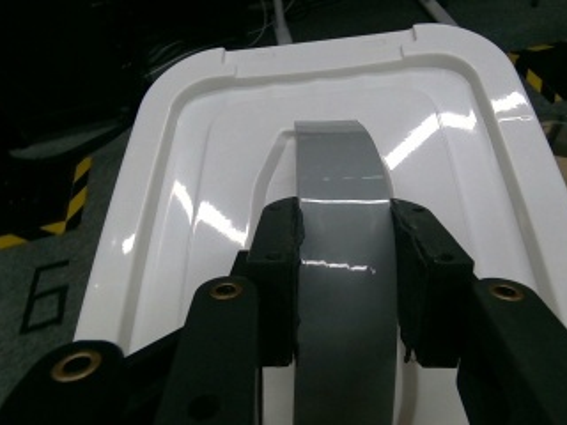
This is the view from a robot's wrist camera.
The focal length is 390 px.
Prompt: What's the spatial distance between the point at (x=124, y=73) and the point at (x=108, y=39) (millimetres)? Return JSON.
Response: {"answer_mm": 130}

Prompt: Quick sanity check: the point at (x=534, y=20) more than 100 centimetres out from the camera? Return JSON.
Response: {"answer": true}

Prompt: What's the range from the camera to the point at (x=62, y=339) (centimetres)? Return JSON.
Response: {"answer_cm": 104.6}

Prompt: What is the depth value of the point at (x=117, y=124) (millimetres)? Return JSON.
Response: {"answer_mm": 1572}

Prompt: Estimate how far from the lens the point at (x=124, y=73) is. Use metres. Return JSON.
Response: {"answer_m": 1.496}

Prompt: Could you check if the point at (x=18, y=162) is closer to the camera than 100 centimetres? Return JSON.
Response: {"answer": false}

